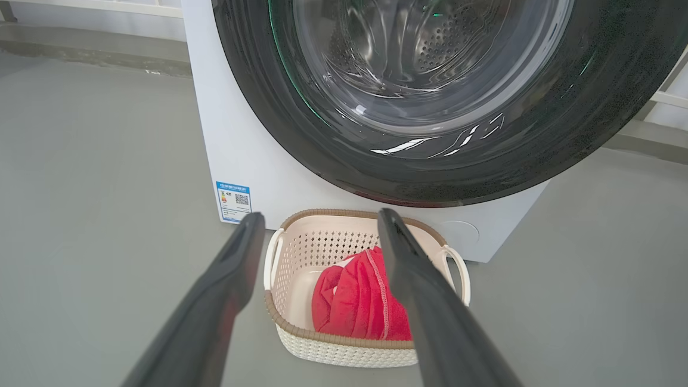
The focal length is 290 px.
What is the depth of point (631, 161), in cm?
104.2
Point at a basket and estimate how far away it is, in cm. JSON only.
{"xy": [321, 235], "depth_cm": 53.5}
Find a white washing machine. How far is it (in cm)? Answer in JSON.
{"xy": [414, 82], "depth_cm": 40.7}
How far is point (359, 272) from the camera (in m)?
0.421
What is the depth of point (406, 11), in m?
0.355
